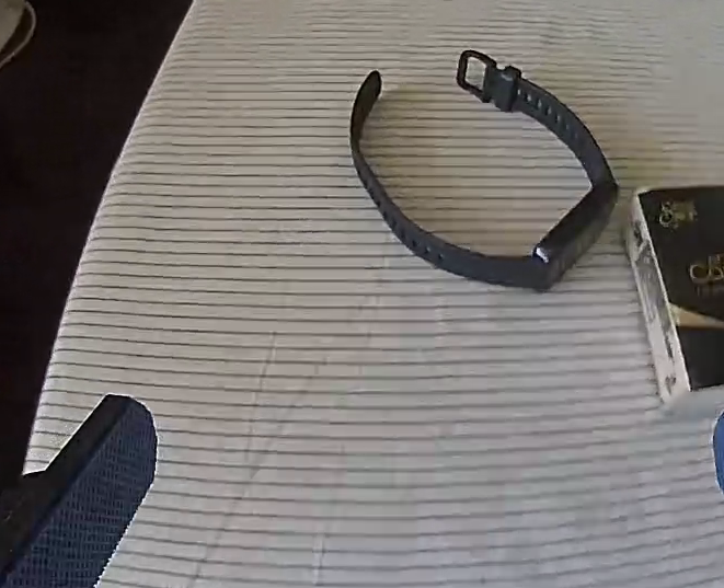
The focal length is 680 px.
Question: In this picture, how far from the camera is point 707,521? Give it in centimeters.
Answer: Approximately 18.0 centimeters.

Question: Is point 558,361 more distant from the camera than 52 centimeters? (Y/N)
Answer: N.

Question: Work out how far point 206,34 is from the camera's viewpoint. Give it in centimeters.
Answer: Approximately 28.5 centimeters.

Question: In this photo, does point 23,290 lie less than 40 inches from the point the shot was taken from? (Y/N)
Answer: Y.

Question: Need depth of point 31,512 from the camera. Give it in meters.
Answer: Approximately 0.086 meters.

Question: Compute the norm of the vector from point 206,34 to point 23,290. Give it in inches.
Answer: Approximately 20.9 inches.

